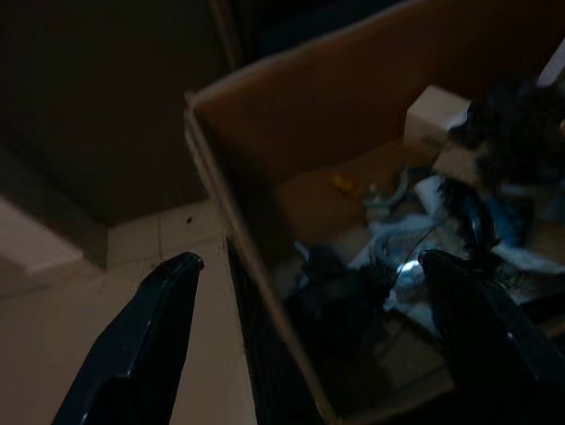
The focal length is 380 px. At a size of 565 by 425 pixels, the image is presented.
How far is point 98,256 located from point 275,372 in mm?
560

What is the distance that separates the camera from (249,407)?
773 millimetres

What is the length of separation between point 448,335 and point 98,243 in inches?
41.83

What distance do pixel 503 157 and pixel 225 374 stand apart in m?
0.691

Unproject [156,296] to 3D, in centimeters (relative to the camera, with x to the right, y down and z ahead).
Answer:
(-2.7, 1.8, 8.0)

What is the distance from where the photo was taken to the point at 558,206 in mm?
337

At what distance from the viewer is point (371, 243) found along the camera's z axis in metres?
0.455

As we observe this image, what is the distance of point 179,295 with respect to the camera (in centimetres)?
8.7

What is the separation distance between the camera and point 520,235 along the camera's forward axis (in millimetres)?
383

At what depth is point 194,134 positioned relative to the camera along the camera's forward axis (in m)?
0.353

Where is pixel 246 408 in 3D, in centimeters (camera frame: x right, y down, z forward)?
(-7.4, 40.3, 77.3)

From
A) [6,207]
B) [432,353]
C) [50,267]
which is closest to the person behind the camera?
[432,353]

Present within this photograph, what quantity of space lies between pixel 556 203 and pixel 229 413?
704 mm

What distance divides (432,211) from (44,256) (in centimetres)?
89.7

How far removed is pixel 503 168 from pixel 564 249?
9.2cm

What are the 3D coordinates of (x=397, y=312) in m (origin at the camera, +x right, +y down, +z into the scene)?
(0.127, 0.111, 0.416)

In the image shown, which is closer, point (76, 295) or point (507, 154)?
point (507, 154)

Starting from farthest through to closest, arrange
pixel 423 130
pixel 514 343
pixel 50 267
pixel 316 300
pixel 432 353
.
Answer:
1. pixel 50 267
2. pixel 423 130
3. pixel 432 353
4. pixel 316 300
5. pixel 514 343

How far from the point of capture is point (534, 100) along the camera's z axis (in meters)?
0.342

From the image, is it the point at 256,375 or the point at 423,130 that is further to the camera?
the point at 256,375

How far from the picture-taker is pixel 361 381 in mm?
390

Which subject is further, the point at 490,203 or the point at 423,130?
the point at 423,130

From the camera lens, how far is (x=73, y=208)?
0.936 m
